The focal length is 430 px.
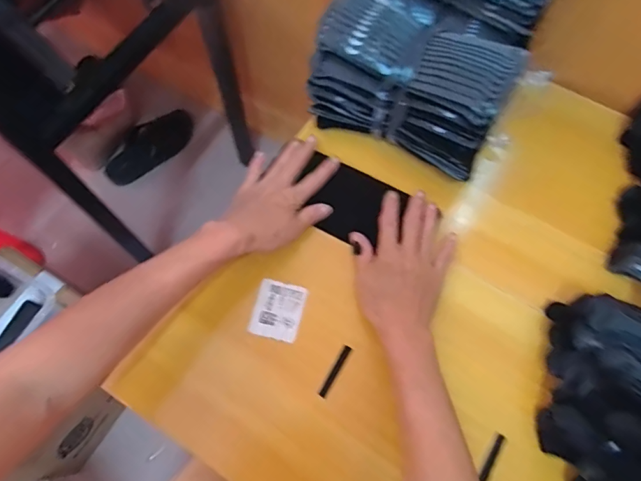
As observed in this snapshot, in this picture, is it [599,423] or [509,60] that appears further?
[509,60]

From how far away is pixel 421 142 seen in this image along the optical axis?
1.607 ft

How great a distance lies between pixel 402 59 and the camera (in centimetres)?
44.2

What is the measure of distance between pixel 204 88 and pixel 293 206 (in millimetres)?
1111

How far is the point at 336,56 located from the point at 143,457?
79.7 centimetres

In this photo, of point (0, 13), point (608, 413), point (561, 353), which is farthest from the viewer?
point (0, 13)

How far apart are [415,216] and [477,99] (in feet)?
0.433

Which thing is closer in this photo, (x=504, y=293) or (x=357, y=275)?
(x=357, y=275)

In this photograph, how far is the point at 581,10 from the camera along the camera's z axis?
0.500 metres

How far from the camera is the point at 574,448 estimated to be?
1.220 ft

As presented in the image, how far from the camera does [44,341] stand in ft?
1.014

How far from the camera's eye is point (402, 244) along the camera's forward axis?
17.97 inches

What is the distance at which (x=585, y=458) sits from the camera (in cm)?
36.6

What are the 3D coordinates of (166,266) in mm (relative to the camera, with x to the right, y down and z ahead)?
(-134, 23, 377)

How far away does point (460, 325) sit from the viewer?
509 mm

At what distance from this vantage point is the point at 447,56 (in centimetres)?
43.7

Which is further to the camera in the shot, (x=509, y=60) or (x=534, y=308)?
(x=534, y=308)

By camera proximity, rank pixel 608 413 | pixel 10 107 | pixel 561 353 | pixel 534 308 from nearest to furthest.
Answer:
1. pixel 608 413
2. pixel 561 353
3. pixel 534 308
4. pixel 10 107

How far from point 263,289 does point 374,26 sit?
0.293 m

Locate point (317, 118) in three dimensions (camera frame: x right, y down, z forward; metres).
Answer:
(-0.003, -0.151, 0.534)

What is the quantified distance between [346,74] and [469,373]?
35.9 cm

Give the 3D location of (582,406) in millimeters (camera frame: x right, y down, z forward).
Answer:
(224, 142, 371)

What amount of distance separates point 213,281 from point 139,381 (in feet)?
0.394
